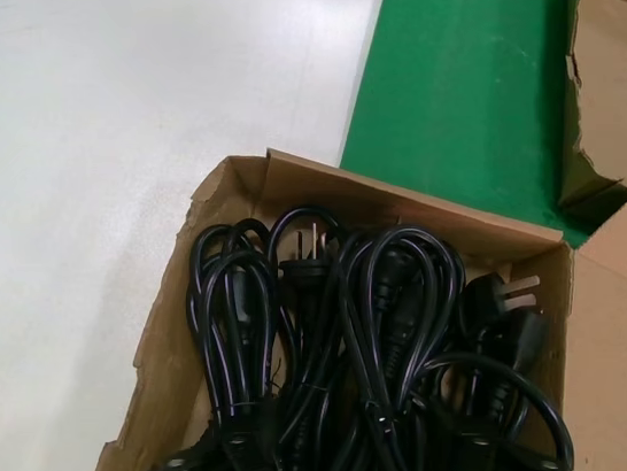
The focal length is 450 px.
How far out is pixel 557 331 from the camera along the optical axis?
24.4 centimetres

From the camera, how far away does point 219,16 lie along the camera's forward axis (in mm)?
329

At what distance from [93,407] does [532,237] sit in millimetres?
260

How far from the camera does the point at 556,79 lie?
0.369 m

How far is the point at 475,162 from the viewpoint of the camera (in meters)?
0.328

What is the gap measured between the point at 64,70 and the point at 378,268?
243mm

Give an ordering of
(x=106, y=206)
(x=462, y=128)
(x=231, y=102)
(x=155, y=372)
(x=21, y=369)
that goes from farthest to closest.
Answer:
(x=462, y=128) → (x=231, y=102) → (x=106, y=206) → (x=21, y=369) → (x=155, y=372)

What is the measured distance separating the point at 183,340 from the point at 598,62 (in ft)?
1.315

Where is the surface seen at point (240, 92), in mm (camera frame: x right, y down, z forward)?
(-50, -99, 313)

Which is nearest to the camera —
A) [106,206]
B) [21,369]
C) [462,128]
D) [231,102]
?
[21,369]

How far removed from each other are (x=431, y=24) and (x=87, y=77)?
0.259m

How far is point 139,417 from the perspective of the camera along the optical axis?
0.661ft

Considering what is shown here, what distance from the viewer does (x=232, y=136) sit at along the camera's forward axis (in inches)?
11.87

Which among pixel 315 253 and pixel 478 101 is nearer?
pixel 315 253

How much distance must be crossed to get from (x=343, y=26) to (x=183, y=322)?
9.92 inches

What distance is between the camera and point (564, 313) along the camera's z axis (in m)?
0.244

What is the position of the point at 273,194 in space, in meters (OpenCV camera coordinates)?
(-0.024, -0.024, 0.272)

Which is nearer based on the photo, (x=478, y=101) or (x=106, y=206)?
(x=106, y=206)

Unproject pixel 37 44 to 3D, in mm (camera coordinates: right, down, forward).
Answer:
(-181, -125, 297)

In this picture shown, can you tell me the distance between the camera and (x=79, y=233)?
26.4cm

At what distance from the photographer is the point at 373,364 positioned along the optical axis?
6.63 inches

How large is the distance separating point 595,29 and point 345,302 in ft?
1.205

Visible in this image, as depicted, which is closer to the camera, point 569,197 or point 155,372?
point 155,372
